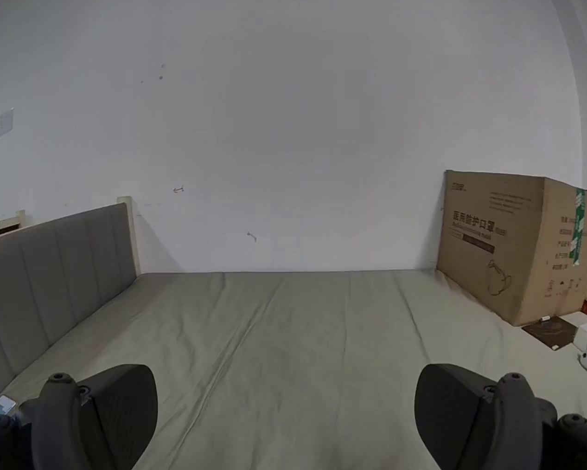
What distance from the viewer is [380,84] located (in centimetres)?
101.5

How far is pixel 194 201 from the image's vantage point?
1105 millimetres

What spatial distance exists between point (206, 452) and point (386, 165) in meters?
1.170

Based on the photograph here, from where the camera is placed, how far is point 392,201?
1140 millimetres

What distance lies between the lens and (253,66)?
983mm

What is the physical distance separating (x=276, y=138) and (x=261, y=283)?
0.603m

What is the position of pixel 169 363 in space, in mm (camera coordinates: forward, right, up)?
(536, -295, -307)

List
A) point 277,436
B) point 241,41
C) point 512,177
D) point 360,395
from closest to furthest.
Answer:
point 277,436
point 360,395
point 512,177
point 241,41

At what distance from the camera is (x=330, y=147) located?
107.9 centimetres

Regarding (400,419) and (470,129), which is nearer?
(400,419)

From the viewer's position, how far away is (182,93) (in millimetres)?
995

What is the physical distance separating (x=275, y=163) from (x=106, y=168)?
82.4 cm

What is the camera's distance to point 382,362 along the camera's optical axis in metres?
0.557

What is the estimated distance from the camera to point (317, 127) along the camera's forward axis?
3.470 feet

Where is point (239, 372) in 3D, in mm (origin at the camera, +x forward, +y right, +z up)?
(529, -119, -306)

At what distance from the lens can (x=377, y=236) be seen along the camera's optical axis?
46.25 inches

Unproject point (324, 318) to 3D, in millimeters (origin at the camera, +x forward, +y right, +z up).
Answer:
(773, 96, -252)

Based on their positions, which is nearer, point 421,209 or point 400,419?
point 400,419

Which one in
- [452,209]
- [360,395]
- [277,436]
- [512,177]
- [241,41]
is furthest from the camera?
[452,209]

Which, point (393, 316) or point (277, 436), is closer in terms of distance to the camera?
point (277, 436)

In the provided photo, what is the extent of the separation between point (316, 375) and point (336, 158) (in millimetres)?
860

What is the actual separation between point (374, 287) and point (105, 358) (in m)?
0.935

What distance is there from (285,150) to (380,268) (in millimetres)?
694
